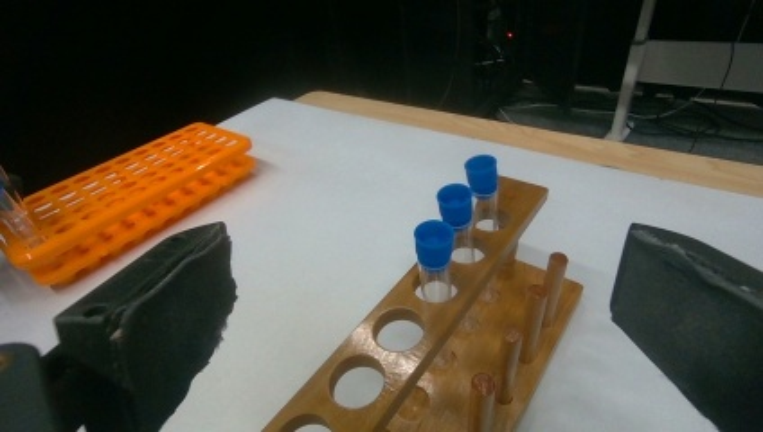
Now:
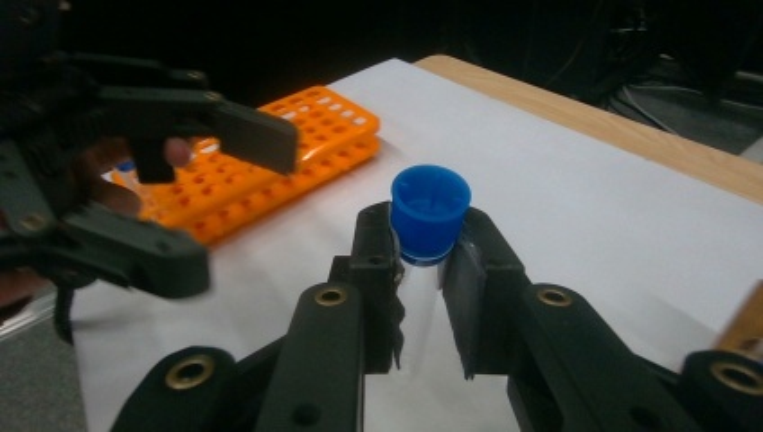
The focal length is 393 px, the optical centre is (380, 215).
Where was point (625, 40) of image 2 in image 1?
[489, 70]
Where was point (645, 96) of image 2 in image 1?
[518, 114]
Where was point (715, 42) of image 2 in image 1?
[555, 64]
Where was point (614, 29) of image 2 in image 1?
[478, 62]
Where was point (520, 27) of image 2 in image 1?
[400, 69]
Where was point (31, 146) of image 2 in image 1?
out of view
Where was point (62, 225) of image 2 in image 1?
moved
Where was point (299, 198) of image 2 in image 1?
[184, 217]
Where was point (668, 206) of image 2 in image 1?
hidden
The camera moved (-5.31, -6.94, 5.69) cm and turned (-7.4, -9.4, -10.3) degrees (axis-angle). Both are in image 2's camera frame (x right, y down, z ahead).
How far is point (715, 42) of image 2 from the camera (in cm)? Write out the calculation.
Match in image 1: (555, 64)
Lens distortion: small
Corrected for the turn = (555, 64) rotated by (7.4, 9.4, 10.3) degrees = (687, 30)
Parallax in x = 687 - 715 = -28 px
Pixels from centre = 687 - 380 = 307 px
Depth = (focal length * move right - pixels from centre * move ahead) / parallax = (393 * (-5.31) - 307 * 5.69) / (-28) = (-2086.83 - 1746.83) / (-28) = -3833.66 / (-28) = 136.9 cm
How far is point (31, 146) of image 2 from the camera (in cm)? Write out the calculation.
Match in image 1: out of view, so can't triangulate
Depth ≈ 13.8 cm
